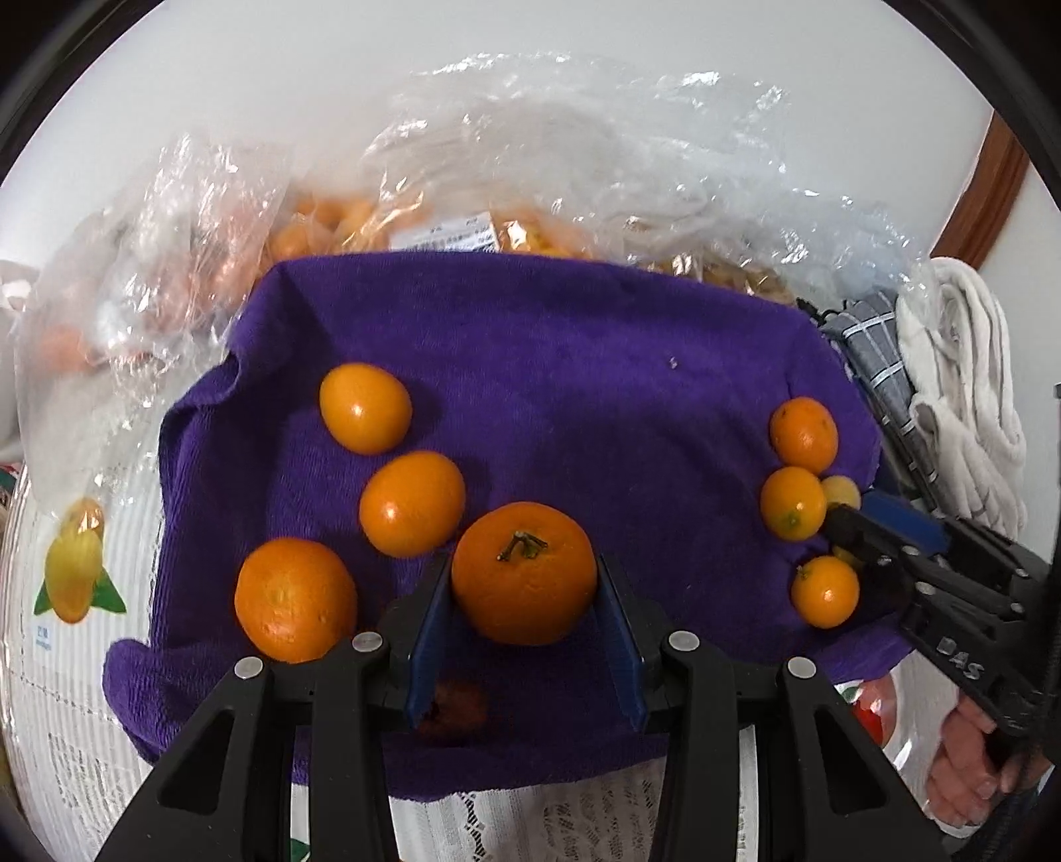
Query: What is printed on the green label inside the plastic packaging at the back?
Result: The label there is white, not green, and its print is too small to read clearly.
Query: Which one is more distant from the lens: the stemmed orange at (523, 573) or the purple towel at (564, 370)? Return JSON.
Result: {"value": "purple towel"}
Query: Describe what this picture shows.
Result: A black gripper holds an orange citrus fruit above a purple cloth with other fruits on it, while a second gripper reaches in from the right.
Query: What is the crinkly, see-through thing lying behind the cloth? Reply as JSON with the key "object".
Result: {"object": "clear plastic bag"}
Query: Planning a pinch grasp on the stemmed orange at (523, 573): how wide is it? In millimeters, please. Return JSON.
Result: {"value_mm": 39}
